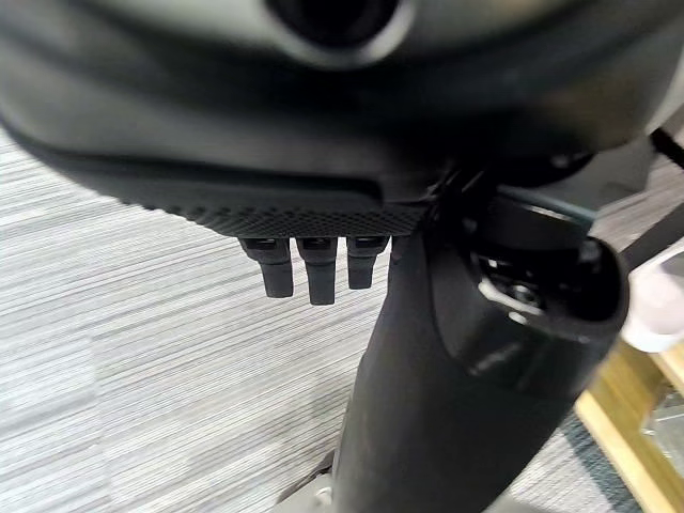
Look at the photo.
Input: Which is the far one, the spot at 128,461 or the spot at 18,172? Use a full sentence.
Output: Between the spot at 128,461 and the spot at 18,172, the more distant from the lens is the spot at 18,172.
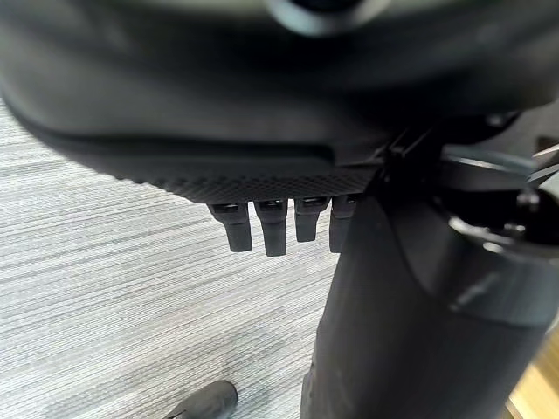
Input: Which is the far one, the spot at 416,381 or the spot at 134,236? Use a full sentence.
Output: Between the spot at 416,381 and the spot at 134,236, the more distant from the lens is the spot at 134,236.
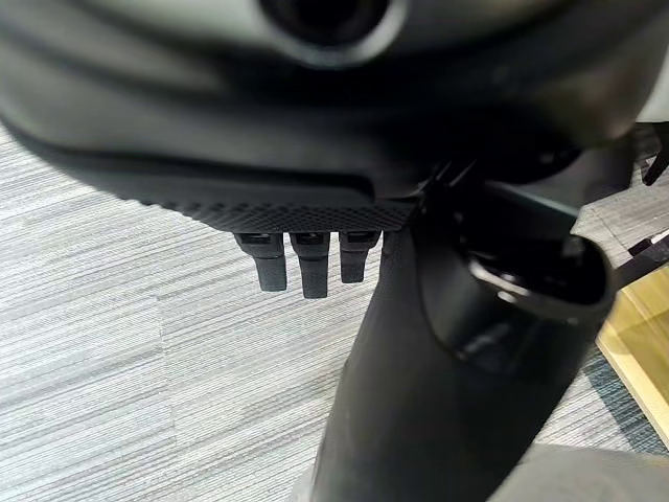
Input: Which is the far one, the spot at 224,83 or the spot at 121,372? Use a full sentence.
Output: Between the spot at 224,83 and the spot at 121,372, the more distant from the lens is the spot at 121,372.
